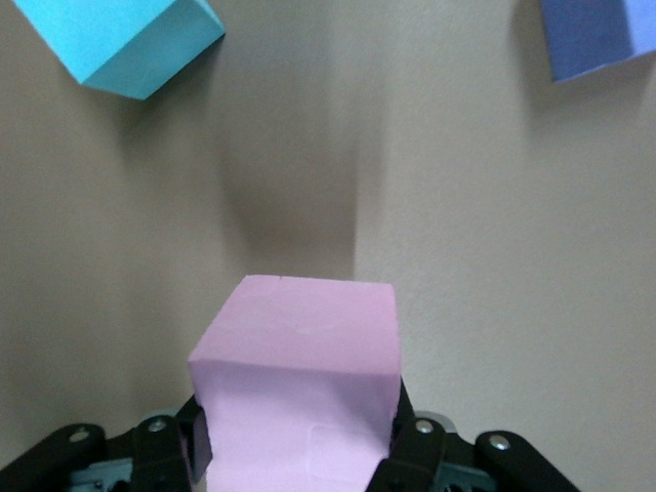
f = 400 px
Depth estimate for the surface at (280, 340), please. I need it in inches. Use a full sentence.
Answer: The distance from the camera to the surface at (280, 340) is 5.0 inches.
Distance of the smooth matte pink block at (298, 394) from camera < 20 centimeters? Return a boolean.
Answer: True
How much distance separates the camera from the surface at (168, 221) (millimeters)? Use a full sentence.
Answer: The distance between the lens and the surface at (168, 221) is 240 millimeters.
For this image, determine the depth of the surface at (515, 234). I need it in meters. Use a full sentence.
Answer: The camera is separated from the surface at (515, 234) by 0.236 meters.
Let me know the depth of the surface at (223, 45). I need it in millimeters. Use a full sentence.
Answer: The range from the camera to the surface at (223, 45) is 215 millimeters.
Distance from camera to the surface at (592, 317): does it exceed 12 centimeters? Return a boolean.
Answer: True
